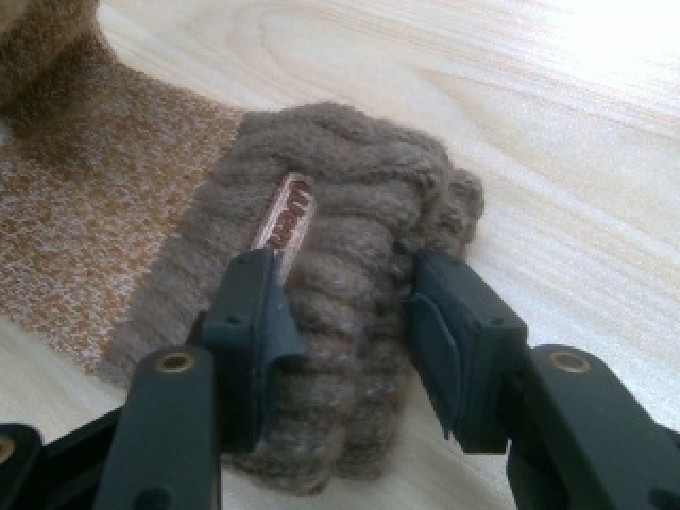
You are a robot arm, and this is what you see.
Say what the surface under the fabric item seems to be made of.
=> Light-colored wood or wood laminate
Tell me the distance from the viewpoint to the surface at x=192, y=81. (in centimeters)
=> 16.9
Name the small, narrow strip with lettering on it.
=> A label or tag
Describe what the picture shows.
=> Two dark gripper fingers are positioned around the folded, ribbed grayish-brown end of a knitted item, whose flecked brown part extends to the left across a pale wood-grain surface.
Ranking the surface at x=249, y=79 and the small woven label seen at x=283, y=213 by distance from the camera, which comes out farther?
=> surface at x=249, y=79
